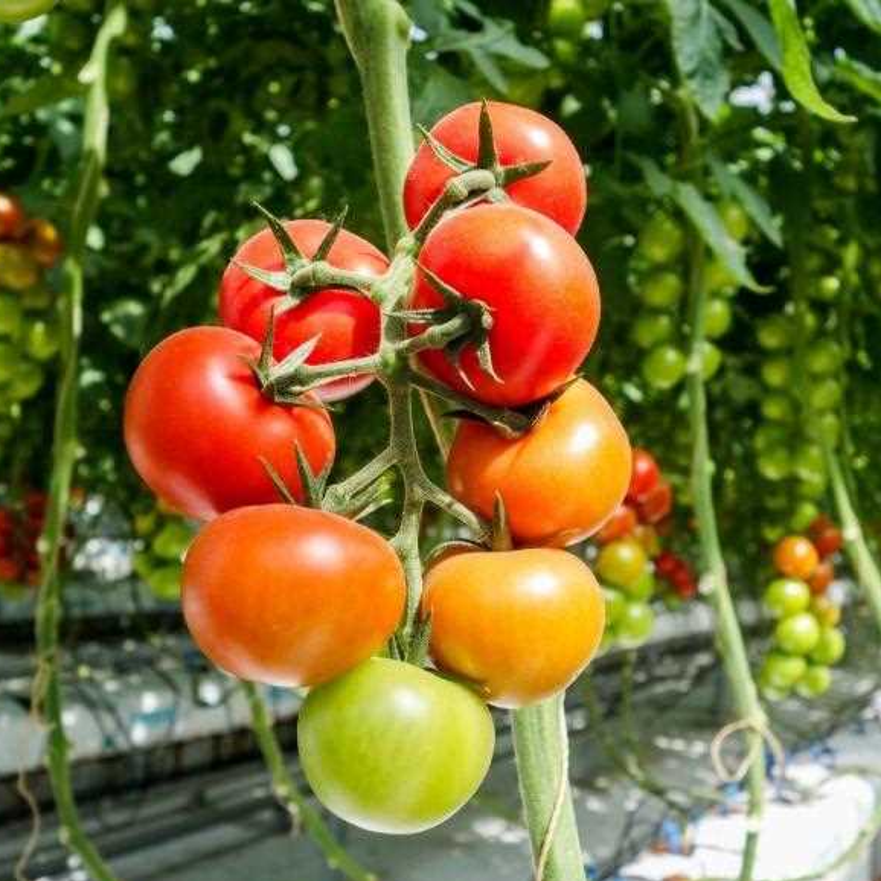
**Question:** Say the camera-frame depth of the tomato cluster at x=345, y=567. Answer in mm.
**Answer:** 443 millimetres

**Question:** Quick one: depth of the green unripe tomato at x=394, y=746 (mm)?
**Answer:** 450 millimetres

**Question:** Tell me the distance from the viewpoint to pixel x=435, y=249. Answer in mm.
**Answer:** 442 millimetres

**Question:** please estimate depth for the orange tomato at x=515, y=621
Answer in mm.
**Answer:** 464 millimetres

